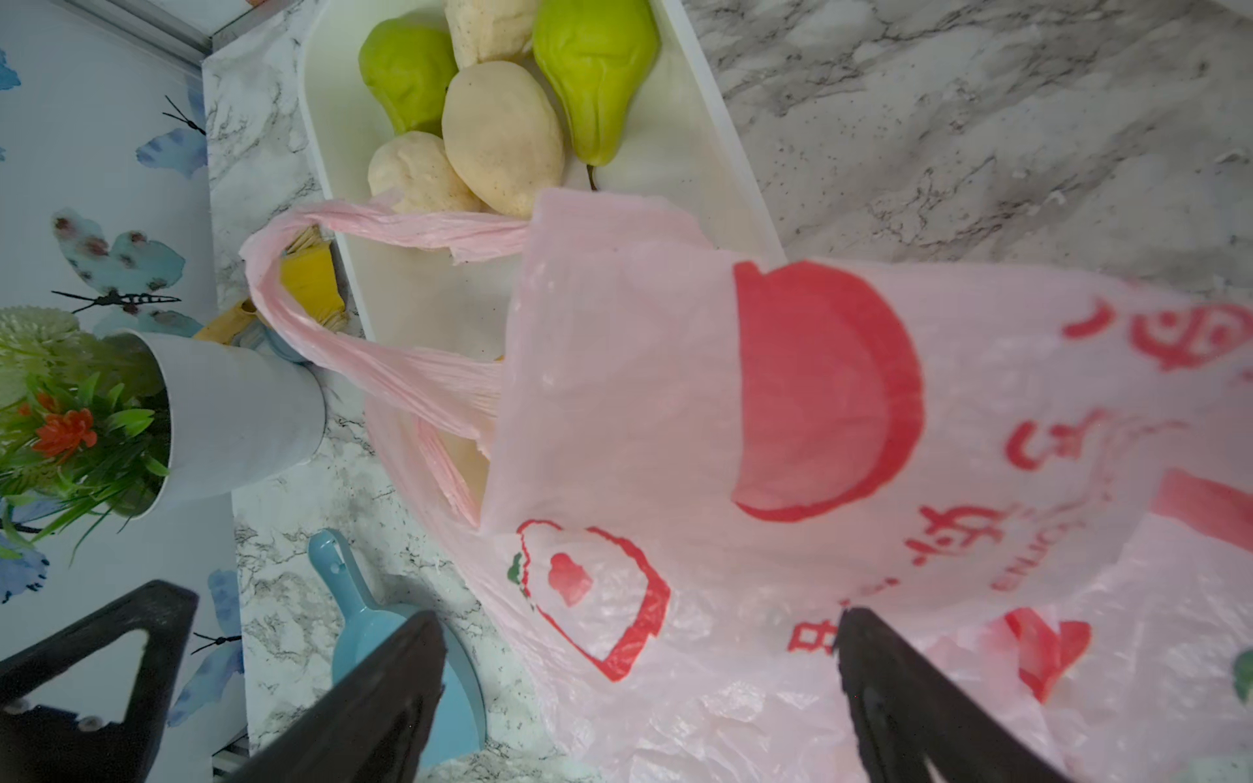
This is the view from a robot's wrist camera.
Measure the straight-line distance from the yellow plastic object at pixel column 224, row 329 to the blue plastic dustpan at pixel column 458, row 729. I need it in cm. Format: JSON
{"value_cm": 39.9}
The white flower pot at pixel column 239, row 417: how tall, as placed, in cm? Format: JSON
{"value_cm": 11.1}
